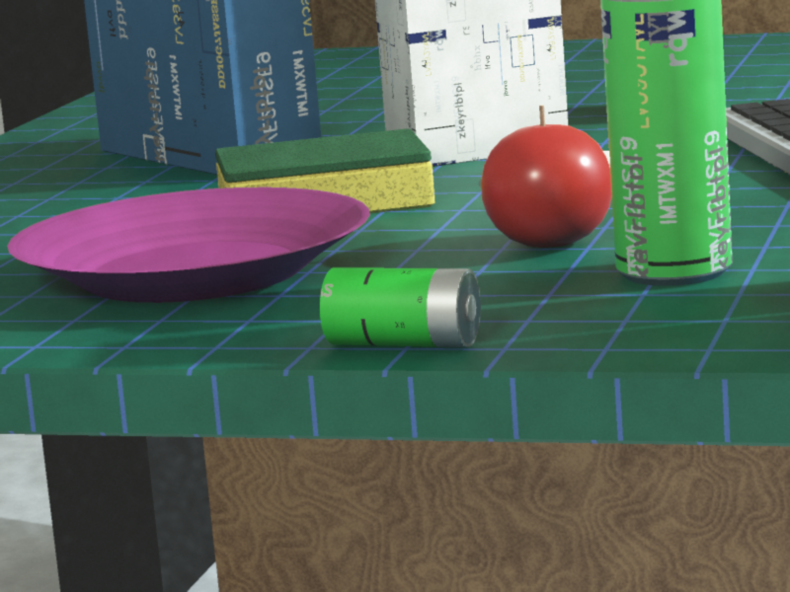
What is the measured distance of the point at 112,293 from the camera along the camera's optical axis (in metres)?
1.104

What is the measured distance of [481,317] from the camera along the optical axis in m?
1.034

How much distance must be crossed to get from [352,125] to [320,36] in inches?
13.67

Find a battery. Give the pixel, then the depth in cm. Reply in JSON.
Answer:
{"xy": [400, 307], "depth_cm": 97.9}

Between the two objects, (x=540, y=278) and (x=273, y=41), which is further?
(x=273, y=41)

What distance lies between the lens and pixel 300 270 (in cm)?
114.3

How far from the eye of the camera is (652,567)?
6.175 feet

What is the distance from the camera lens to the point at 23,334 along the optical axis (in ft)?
3.497

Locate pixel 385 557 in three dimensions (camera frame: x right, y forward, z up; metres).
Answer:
(-0.008, 1.946, -0.216)

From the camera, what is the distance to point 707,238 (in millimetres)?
1054

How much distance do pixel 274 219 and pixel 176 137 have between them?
23.1 cm

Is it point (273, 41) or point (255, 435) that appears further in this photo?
point (273, 41)

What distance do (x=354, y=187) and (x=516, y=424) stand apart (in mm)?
322

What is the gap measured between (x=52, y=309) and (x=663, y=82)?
30.5 centimetres

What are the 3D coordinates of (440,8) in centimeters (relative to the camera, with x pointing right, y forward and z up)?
(2.6, 134.1, 16.4)

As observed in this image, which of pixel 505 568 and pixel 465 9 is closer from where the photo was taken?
pixel 465 9

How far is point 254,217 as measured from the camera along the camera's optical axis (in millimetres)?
1209

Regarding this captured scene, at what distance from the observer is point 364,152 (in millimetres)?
1259
